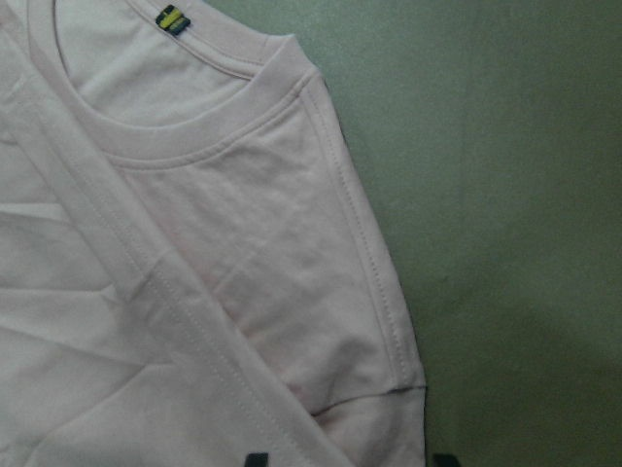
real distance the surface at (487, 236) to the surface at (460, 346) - 1.6 inches
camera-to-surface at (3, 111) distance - 9.0 inches
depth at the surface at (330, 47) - 7.8 inches
